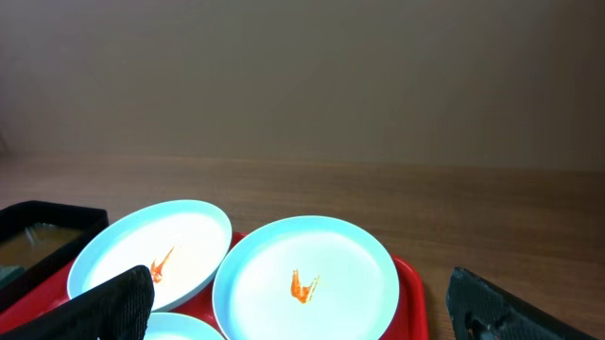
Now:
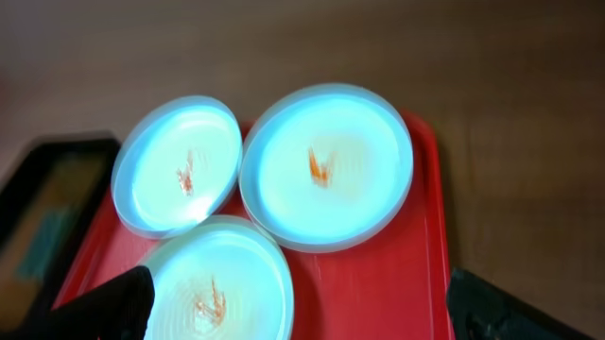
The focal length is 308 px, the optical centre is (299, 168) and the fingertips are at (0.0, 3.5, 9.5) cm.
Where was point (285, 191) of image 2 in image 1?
[260, 303]
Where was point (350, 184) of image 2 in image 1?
[330, 310]
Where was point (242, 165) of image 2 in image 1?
[222, 269]
